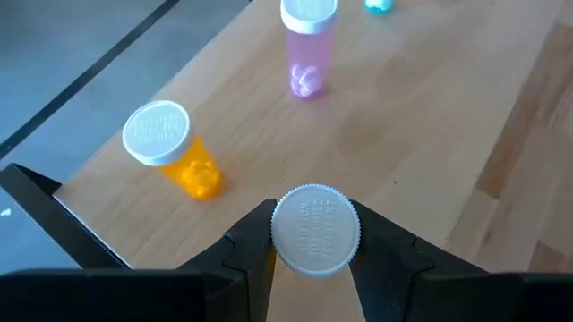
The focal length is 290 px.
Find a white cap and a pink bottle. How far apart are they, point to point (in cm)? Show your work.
White cap: pixel (315, 223), depth ≈ 8.5 cm
Pink bottle: pixel (307, 14), depth ≈ 13.3 cm
Offset in the image plane ≈ 8.6 cm
Depth offset = 13.3 − 8.5 = 4.8 cm
Total distance = √(offset in the image plane² + depth offset²) = √(8.6² + 4.8²) = 9.8 cm
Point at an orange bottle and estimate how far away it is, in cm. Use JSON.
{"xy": [162, 142], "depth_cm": 10.9}
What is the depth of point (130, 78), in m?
1.471
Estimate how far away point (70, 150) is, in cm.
132.4
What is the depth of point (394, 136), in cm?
17.2
